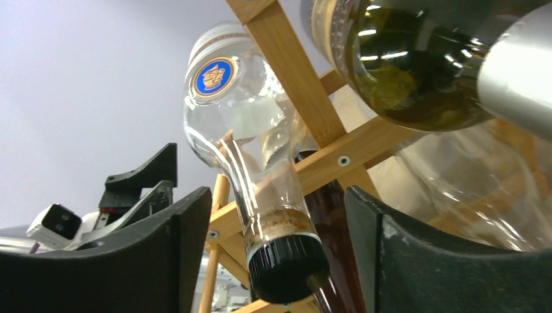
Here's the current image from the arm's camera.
[request] Check the distance from my fingertips to the olive-green bottle @ (403, 72).
[reply] roughly 8.2 cm
